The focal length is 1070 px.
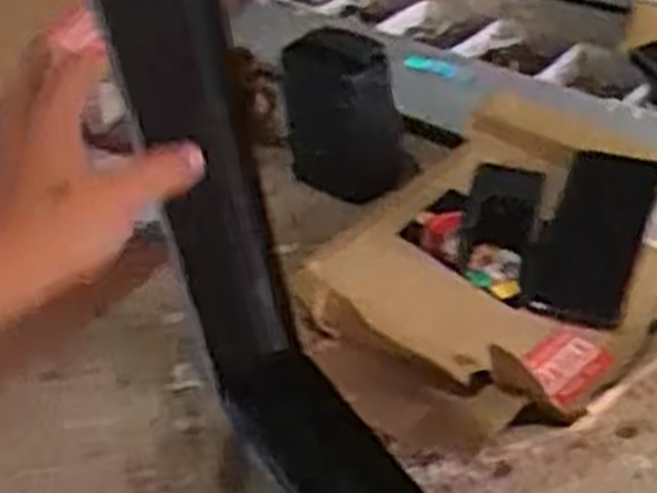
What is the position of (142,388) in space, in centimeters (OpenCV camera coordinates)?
(-14.3, 11.1, 85.1)

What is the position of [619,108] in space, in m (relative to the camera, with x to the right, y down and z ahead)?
(0.290, -0.138, 1.056)

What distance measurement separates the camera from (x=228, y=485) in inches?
29.81

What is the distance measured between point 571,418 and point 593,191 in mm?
268

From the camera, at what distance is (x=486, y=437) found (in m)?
0.750

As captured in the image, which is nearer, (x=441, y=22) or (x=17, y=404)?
(x=17, y=404)

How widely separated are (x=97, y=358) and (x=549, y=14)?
778 mm

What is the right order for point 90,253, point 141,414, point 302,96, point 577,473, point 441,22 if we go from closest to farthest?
point 90,253, point 577,473, point 141,414, point 302,96, point 441,22

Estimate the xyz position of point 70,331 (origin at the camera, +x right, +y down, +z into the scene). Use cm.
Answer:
(-21.4, 7.1, 92.3)

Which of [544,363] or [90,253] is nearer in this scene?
[90,253]

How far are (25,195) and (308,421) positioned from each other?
320 millimetres

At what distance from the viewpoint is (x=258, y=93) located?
115.4 cm

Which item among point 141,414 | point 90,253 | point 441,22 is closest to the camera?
point 90,253

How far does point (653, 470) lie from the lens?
0.727 m

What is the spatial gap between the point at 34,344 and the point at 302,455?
0.902ft

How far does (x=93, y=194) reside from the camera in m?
0.532

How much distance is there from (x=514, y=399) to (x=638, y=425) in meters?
0.096

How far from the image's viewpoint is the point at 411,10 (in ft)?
4.311

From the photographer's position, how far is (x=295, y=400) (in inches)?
31.50

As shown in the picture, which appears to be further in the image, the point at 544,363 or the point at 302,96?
the point at 302,96

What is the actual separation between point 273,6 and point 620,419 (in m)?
0.784

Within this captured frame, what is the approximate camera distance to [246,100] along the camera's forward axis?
3.899ft

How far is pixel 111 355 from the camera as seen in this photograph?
35.16 inches
